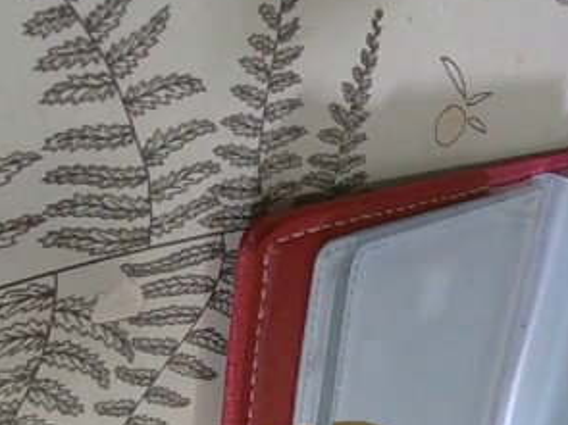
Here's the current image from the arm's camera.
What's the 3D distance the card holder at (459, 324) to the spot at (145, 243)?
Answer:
7.1 centimeters.
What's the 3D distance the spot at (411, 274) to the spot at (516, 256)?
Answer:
3.6 centimeters.
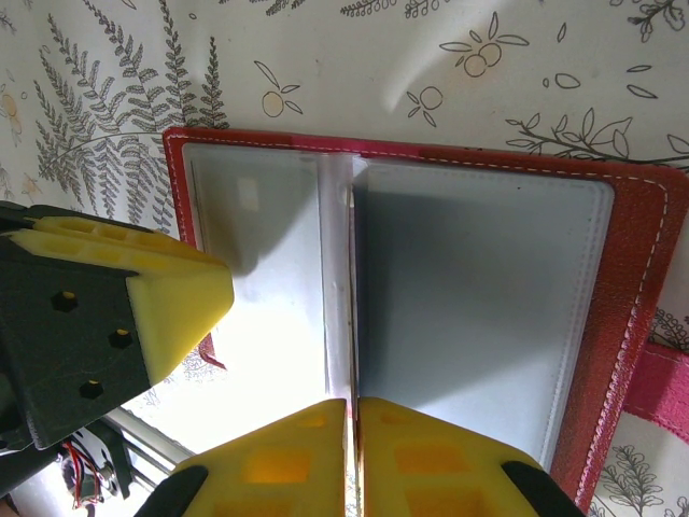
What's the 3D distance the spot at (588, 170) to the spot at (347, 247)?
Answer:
6.6 centimeters.
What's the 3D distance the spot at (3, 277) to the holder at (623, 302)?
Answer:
14.9 centimeters.
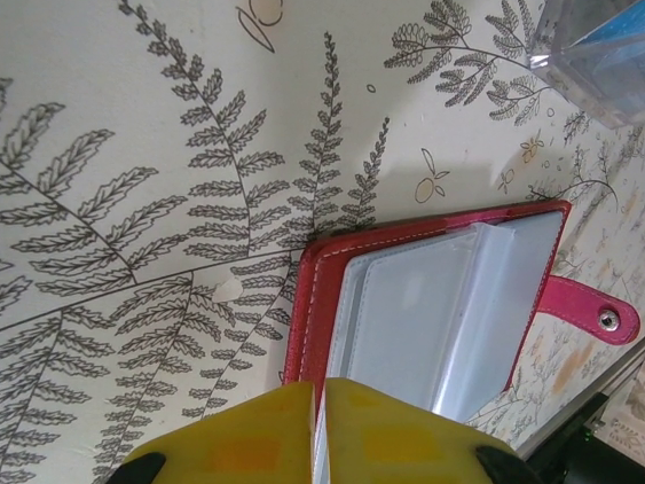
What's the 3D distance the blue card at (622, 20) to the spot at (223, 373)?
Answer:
15.4 centimeters.
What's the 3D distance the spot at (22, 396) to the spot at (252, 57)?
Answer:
7.3 centimeters.
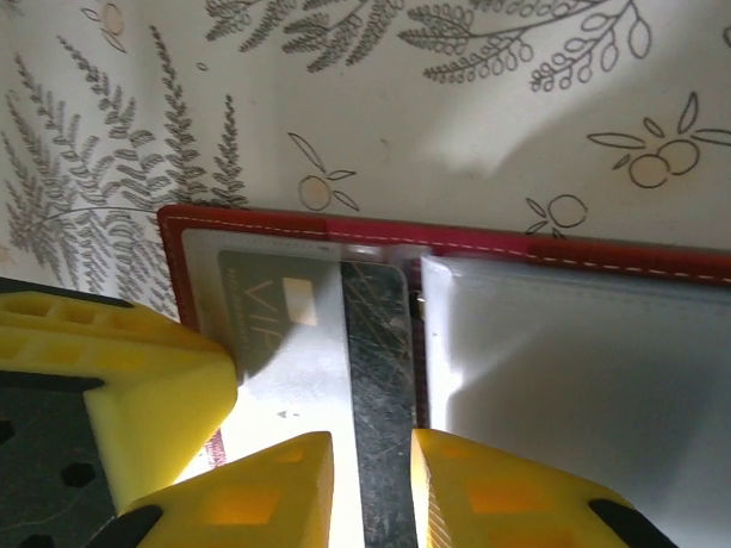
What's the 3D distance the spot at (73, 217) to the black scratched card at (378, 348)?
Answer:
13.0 centimeters.
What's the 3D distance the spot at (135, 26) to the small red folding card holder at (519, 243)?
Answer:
10.7 centimeters.
